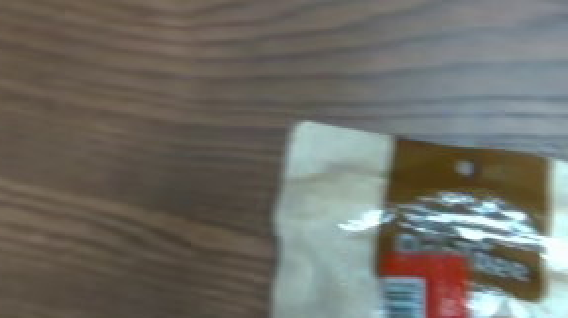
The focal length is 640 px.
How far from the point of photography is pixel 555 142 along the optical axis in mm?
271

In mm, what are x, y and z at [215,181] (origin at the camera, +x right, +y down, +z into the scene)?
(-30, 11, 288)

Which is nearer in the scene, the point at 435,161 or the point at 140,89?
the point at 435,161

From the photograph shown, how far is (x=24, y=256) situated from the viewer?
0.979 feet

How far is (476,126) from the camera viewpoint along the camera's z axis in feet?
0.904

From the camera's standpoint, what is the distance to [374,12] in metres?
0.282

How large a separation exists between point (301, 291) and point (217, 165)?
0.068m

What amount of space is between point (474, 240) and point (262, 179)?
95 millimetres

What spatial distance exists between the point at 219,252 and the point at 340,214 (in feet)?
0.201

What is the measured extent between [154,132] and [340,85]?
86 mm

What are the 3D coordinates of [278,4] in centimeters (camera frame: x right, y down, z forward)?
(-0.2, -6.7, 28.7)

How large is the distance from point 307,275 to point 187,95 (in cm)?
9.6

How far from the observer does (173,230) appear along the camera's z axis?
11.43 inches

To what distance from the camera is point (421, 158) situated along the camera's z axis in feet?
0.894

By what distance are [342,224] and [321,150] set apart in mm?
36

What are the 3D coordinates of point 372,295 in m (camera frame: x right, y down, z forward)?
(0.036, 0.055, 0.252)

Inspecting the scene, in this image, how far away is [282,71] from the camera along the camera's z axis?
286 millimetres

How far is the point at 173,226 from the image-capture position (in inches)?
11.43

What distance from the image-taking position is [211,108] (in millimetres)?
289

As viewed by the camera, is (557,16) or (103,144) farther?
(103,144)
